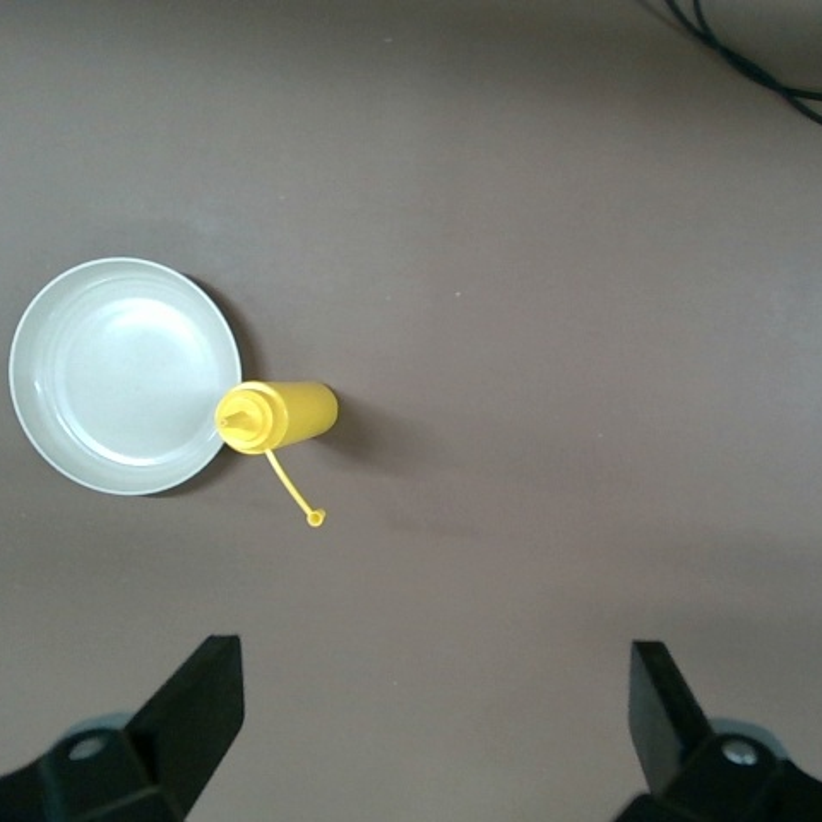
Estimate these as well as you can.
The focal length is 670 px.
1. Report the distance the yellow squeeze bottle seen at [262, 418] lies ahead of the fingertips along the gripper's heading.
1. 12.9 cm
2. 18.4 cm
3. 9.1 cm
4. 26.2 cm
4
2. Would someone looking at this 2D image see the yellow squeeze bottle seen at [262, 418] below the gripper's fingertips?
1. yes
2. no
2
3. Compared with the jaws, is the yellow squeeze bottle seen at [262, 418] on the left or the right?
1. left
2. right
1
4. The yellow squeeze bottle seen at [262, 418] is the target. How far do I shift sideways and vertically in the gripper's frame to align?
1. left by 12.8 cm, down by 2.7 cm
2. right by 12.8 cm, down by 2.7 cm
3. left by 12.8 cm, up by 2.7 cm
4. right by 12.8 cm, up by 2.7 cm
3
